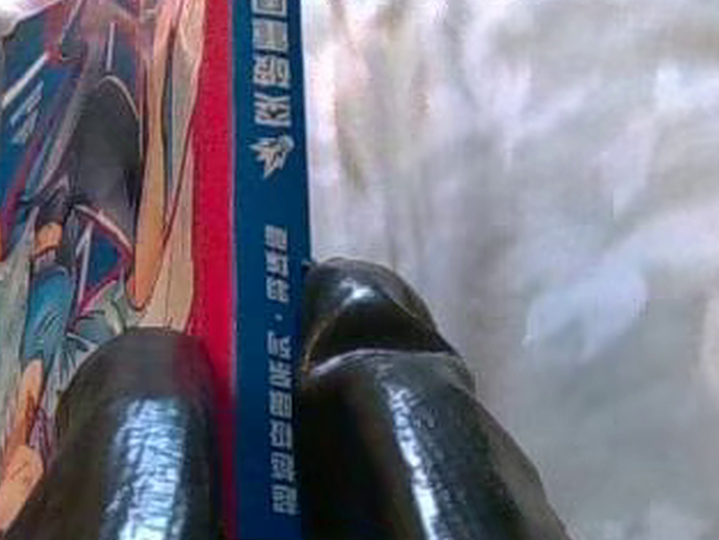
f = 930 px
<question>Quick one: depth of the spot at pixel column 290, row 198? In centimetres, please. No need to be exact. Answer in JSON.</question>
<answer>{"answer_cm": 9}</answer>
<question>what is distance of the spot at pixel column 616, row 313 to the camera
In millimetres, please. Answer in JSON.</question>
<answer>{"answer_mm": 225}</answer>
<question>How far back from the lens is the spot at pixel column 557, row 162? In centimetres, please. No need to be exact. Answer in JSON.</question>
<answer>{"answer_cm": 28}</answer>
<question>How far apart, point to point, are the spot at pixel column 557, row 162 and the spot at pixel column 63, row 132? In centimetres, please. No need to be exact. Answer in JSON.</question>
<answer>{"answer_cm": 14}</answer>
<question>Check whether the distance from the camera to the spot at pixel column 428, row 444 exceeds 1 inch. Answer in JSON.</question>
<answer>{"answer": true}</answer>
